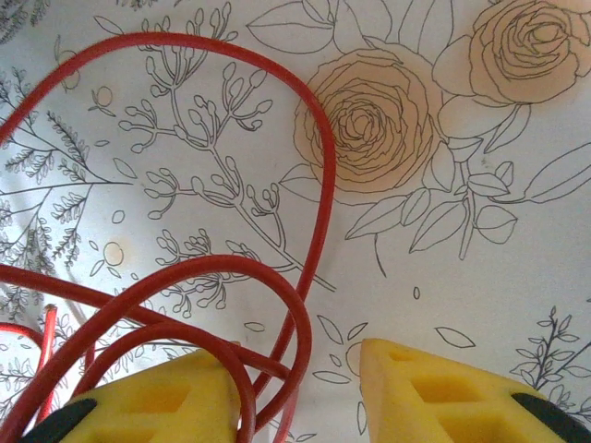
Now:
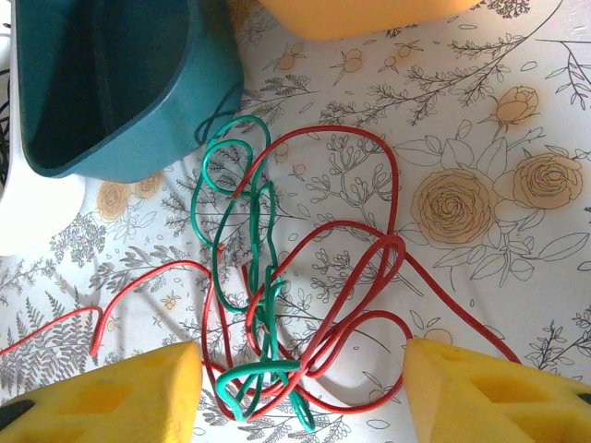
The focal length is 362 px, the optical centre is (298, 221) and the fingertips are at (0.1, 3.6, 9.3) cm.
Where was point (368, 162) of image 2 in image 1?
[211, 63]
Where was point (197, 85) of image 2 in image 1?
out of view
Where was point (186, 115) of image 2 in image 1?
out of view
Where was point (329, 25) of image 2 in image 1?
out of view
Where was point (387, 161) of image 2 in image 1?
[241, 54]
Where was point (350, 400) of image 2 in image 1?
out of view
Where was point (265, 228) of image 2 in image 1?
[74, 208]
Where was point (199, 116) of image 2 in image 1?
out of view
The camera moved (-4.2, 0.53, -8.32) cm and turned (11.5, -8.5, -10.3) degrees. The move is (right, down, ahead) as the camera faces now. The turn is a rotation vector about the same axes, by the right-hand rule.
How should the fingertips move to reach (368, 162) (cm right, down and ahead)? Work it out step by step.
Match in image 1: (211, 63)
Lens distortion: small
Without the rotation = (211, 63) rotated by (-11.5, 8.5, 10.3) degrees = (291, 138)
Disparity in x = 291 - 368 = -77 px
Pixels from centre = 291 - 298 = -7 px
Depth = (focal length · move right - pixels from centre · move ahead) / disparity = (362 · (-4.2) - (-7) · (-8.32)) / (-77) = (-1520.4 - 58.24) / (-77) = -1578.64 / (-77) = 20.5 cm
Right of the camera = (x - centre x) · depth / focal length = (368 - 298) · 20.5 / 362 = 4.0 cm
Down from the camera = (y - centre y) · depth / focal length = (162 - 221) · 20.5 / 362 = -3.3 cm
From the fingertips = (right, down, depth) - fingertips = (4.0, -3.3, 20.5) - (0.1, 3.6, 9.3) = (3.9, -6.9, 11.2) cm
Between the fingers? no
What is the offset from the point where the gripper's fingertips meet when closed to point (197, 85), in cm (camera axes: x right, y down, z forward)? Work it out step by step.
Match in image 1: out of view, so can't triangulate
Estimated depth ≈ 21.0 cm
Right of the camera = (x - centre x) · depth / focal length = (197 - 298) · 21.0 / 362 = -5.9 cm
Down from the camera = (y - centre y) · depth / focal length = (85 - 221) · 21.0 / 362 = -7.9 cm
From the fingertips = (right, down, depth) - fingertips = (-5.9, -7.9, 21.0) - (0.1, 3.6, 9.3) = (-6.0, -11.5, 11.7) cm
Between the fingers? no
